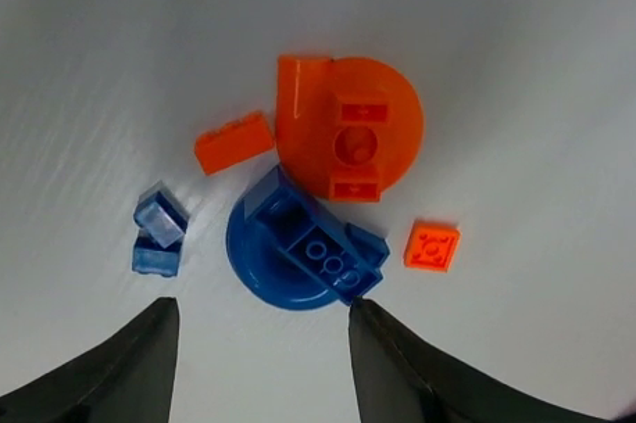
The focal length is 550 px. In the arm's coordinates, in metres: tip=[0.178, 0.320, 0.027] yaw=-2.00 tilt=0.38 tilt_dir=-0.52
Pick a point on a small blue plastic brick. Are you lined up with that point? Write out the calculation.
Small blue plastic brick: pixel (159, 218)
Where the gripper would land: (259, 249)
Gap right in the picture ≈ -0.033 m
Gap up in the picture ≈ 0.010 m
Picture right, in the arm's axes = (cos(yaw), sin(yaw)) = (cos(-2.00), sin(-2.00)) = (-0.416, -0.909)
Picture up, in the arm's axes = (-sin(yaw), cos(yaw)) = (0.909, -0.416)
Move = gap right × picture right + gap up × picture up = -0.033 × (-0.416, -0.909) + 0.010 × (0.909, -0.416) = (0.023, 0.026) m
New position = tip + move = (0.178, 0.320) + (0.023, 0.026) = (0.201, 0.346) m
Distance to move = √(0.023² + 0.026²) = 0.035 m
Lined up (within 0.02 m)? 0.035 ≥ 0.02, so no
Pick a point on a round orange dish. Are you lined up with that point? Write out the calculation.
Round orange dish: pixel (350, 114)
Where the gripper would land: (259, 249)
Gap right in the picture ≈ 0.027 m
Gap up in the picture ≈ 0.046 m
Picture right, in the arm's axes = (cos(yaw), sin(yaw)) = (cos(-2.00), sin(-2.00)) = (-0.416, -0.909)
Picture up, in the arm's axes = (-sin(yaw), cos(yaw)) = (0.909, -0.416)
Move = gap right × picture right + gap up × picture up = 0.027 × (-0.416, -0.909) + 0.046 × (0.909, -0.416) = (0.031, -0.044) m
New position = tip + move = (0.178, 0.320) + (0.031, -0.044) = (0.209, 0.276) m
Distance to move = √(0.031² + (-0.044)²) = 0.054 m
Lined up (within 0.02 m)? 0.054 ≥ 0.02, so no
